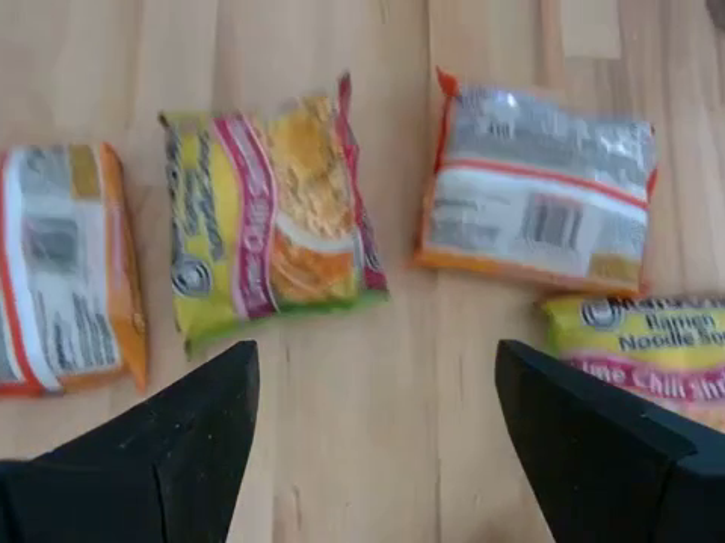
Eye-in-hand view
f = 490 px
Can you measure the yellow-pink packet seen at (x=274, y=211) to point (x=20, y=420)?
[a] 177 mm [b] 253 mm
[a]
Does point (x=582, y=493) or point (x=352, y=171) sit farther from the camera?
[a] point (x=582, y=493) [b] point (x=352, y=171)
[b]
how far between point (x=570, y=103) and point (x=301, y=239)
[a] 214 mm [b] 121 mm
[a]
Need the closer of the yellow-pink packet seen at (x=274, y=211) and point (x=570, y=103) to the camera.
[a] point (x=570, y=103) [b] the yellow-pink packet seen at (x=274, y=211)
[b]
For this image, determine the depth of point (x=308, y=251).
[a] 122 mm [b] 242 mm
[b]
Quick one: depth of point (x=301, y=239)?
[a] 114 mm [b] 242 mm
[b]
Along the viewing direction, how far away is point (x=336, y=456)?
[a] 272 mm [b] 1234 mm [c] 579 mm
[a]
